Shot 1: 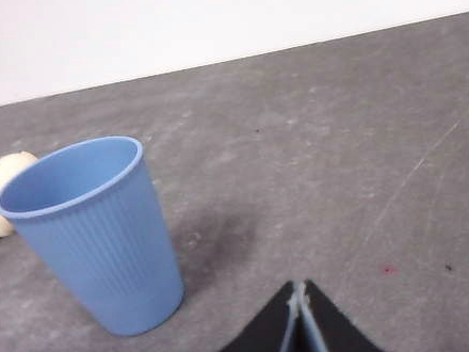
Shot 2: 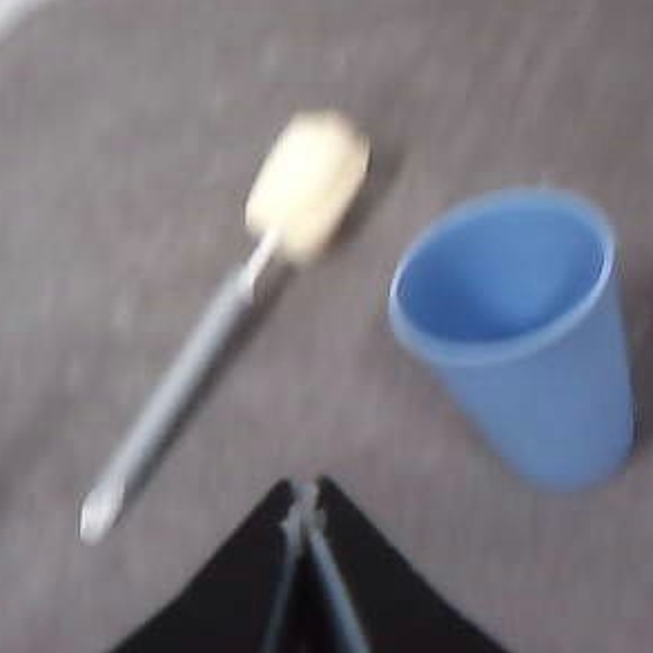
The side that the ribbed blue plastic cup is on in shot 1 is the left.
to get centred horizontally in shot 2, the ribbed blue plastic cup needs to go left.
